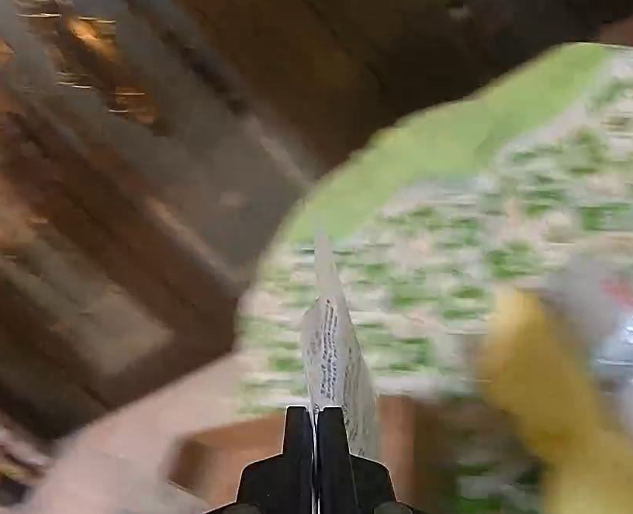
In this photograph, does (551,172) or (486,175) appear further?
(486,175)

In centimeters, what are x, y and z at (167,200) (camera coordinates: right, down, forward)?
(-39.9, -15.8, 124.9)

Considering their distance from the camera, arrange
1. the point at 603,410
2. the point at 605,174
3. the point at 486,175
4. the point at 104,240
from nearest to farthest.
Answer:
the point at 603,410, the point at 605,174, the point at 486,175, the point at 104,240

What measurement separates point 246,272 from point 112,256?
43.2cm

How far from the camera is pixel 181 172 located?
119.2 cm

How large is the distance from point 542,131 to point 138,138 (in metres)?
1.018

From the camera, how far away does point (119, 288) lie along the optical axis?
146.5 centimetres

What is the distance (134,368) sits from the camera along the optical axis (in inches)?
67.16

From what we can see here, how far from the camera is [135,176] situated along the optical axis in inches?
47.78

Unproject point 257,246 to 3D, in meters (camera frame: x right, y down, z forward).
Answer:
(-0.162, -0.031, 1.307)

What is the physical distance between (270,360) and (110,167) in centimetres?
95.6

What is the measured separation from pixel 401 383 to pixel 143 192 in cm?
108.4

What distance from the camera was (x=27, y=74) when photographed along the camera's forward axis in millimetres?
1041

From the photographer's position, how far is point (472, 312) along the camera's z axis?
34.5 centimetres

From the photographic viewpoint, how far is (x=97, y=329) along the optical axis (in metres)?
1.602

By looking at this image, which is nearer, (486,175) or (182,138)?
(486,175)

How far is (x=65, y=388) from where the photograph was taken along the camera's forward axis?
6.179 feet

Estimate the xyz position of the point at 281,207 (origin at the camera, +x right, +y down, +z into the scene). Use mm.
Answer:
(-90, -127, 1221)

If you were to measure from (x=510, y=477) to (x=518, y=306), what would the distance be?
99 mm

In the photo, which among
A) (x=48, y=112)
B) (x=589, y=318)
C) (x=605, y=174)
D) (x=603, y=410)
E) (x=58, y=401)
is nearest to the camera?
(x=603, y=410)

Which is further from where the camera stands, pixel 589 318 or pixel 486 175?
pixel 486 175

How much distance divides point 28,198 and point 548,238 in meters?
1.430

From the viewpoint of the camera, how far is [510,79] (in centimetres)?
48.3
